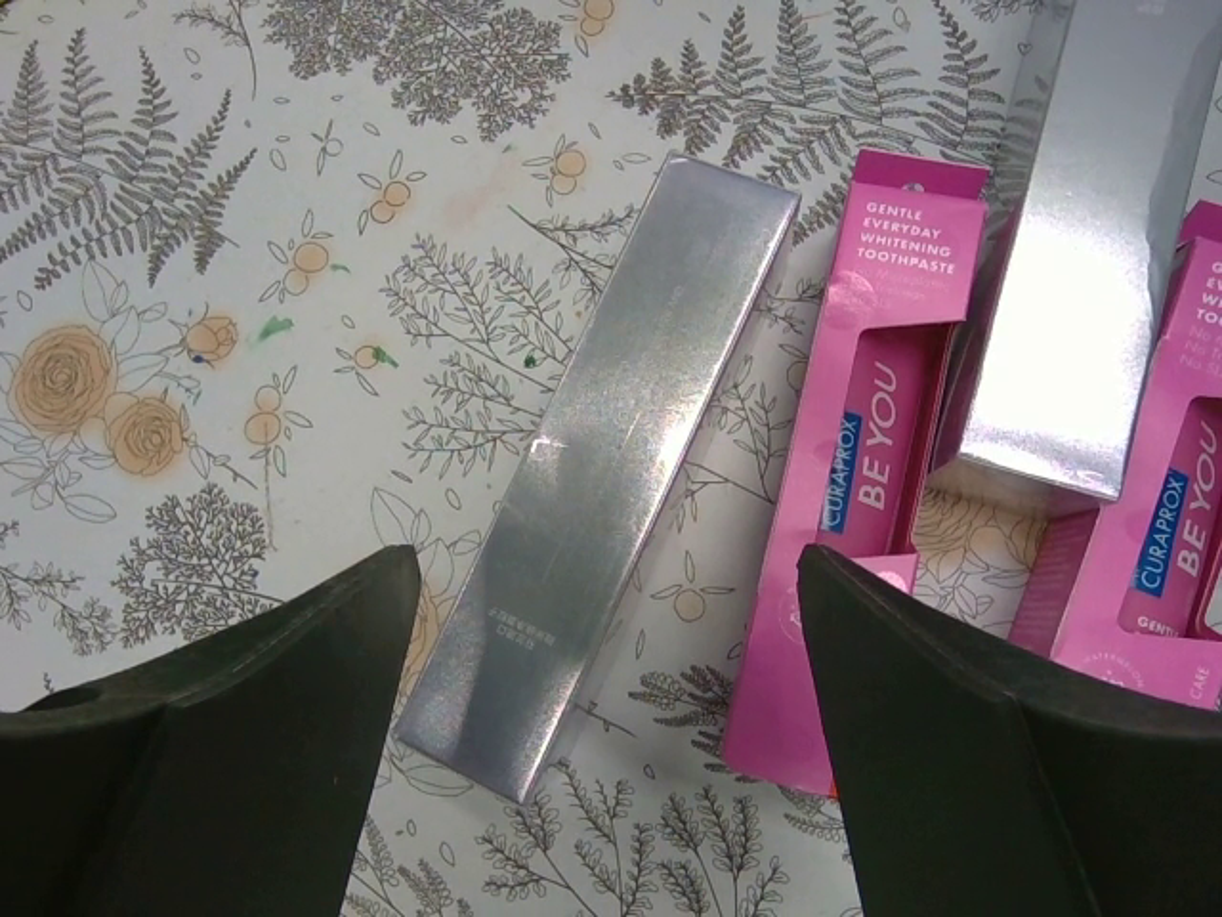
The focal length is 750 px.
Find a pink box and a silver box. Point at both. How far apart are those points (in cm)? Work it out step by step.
Pink box: at (913, 211), depth ~ 19.9 cm
Silver box: at (520, 640), depth ~ 18.2 cm
Offset across the image ~ 15.1 cm
Depth offset = 19.9 - 18.2 = 1.7 cm
Distance = sqrt(offset across the image**2 + depth offset**2) = sqrt(15.1**2 + 1.7**2) = 15.2 cm
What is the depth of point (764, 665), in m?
0.18
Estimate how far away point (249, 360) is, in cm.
25.2
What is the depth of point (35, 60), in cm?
28.6
